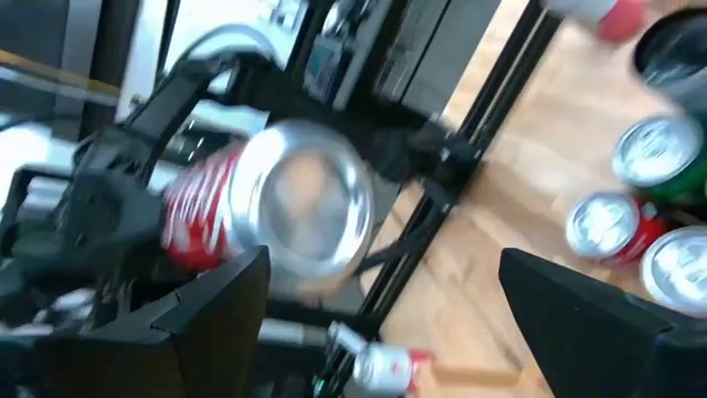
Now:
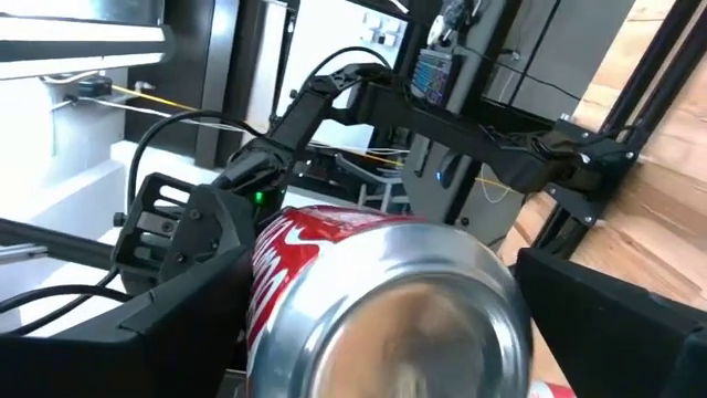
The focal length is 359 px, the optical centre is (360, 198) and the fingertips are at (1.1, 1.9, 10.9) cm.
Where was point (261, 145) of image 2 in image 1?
[116, 136]
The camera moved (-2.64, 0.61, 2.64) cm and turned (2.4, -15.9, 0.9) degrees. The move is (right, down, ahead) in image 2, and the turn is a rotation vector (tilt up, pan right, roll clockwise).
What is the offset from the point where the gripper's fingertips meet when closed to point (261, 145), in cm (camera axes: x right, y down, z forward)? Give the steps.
In image 1: (116, 136)
Lens distortion: small, but the point shifts too little to triangulate reliably
Depth: about 34.4 cm
Right of the camera = (x - centre x) * depth / focal length = (261 - 360) * 34.4 / 359 = -9.5 cm
Down from the camera = (y - centre y) * depth / focal length = (145 - 198) * 34.4 / 359 = -5.1 cm
Offset = (right, down, depth) - fingertips = (-9.5, -5.1, 34.4) - (1.1, 1.9, 10.9) = (-10.6, -7.0, 23.5) cm
Is that point where the fingertips would close? no
